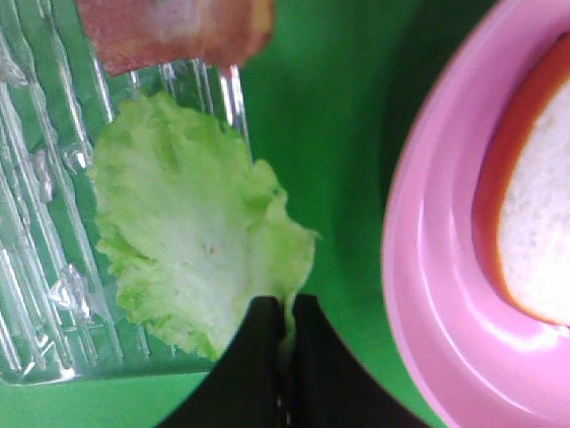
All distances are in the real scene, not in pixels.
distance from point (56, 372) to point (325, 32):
17.1 centimeters.
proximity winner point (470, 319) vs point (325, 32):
Point (325, 32).
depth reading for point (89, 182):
17.6 centimeters.
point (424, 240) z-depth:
16.6 centimeters.
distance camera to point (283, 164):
17.1 centimeters.
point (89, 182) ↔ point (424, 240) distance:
11.7 centimeters.
